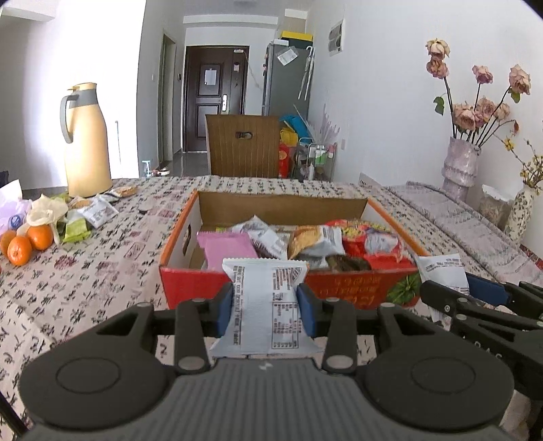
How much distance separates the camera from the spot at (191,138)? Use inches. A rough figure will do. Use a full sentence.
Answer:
The spot at (191,138) sits 172 in from the camera.
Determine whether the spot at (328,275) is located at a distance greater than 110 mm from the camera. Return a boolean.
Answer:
true
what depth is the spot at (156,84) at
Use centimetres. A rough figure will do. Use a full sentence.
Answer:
Measured from the camera, the spot at (156,84) is 270 cm away.
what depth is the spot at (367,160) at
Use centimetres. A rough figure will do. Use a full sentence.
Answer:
In this image, the depth of the spot at (367,160) is roughly 156 cm.
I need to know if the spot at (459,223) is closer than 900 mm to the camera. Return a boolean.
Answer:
true
